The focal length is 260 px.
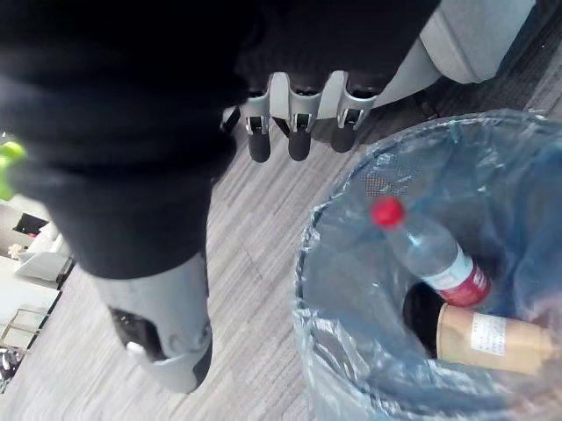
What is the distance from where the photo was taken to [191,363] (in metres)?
0.085

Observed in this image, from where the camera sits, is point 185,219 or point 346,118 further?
point 346,118

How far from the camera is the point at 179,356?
88 millimetres

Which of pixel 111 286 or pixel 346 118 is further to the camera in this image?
pixel 346 118

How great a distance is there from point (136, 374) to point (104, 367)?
1.206 feet

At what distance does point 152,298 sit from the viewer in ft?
0.224

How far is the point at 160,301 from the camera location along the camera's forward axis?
6.9 centimetres

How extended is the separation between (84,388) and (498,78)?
1.850m

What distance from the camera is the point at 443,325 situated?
11.63 inches

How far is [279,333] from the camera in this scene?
593 millimetres

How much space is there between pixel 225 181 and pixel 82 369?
4.131 ft

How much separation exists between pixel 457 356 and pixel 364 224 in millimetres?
167

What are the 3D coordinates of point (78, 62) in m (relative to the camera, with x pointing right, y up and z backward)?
(-0.028, 0.022, -0.037)

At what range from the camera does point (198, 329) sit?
82mm

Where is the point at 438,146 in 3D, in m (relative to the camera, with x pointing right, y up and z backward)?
(0.142, 0.061, -0.231)

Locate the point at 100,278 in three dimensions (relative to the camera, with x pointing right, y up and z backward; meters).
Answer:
(-0.041, -0.014, -0.063)

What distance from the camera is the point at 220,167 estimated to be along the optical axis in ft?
0.198

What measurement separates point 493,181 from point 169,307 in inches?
11.11

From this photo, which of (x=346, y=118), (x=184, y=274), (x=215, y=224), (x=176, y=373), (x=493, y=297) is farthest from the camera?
(x=215, y=224)

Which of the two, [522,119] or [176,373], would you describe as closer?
[176,373]

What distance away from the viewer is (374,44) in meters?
0.057

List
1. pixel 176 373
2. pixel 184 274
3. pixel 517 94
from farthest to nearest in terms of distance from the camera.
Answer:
pixel 517 94 > pixel 176 373 > pixel 184 274

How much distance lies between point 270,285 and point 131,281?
0.655 meters
